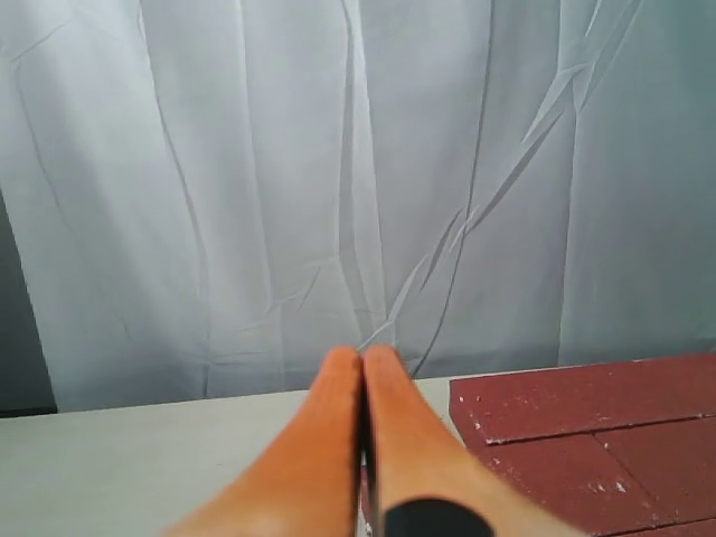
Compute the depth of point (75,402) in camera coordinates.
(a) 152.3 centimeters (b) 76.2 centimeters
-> b
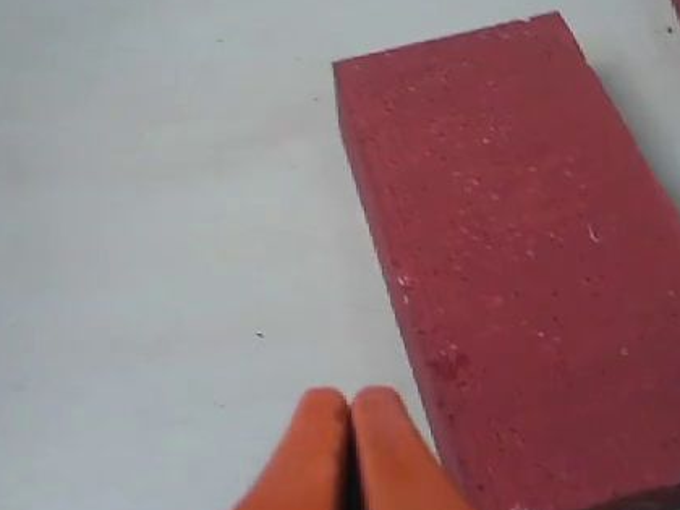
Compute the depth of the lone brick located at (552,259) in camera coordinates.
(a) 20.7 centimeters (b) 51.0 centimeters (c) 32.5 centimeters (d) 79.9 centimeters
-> c
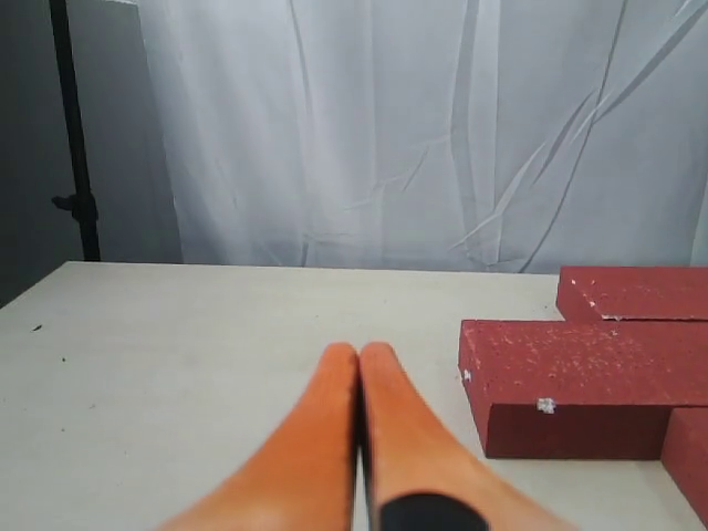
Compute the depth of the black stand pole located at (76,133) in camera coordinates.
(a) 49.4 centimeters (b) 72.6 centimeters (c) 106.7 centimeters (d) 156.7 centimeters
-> b
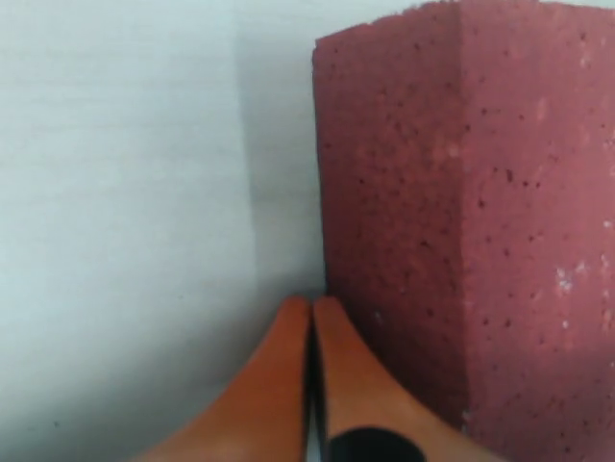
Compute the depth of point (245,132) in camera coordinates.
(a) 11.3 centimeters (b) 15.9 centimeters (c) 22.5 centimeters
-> a
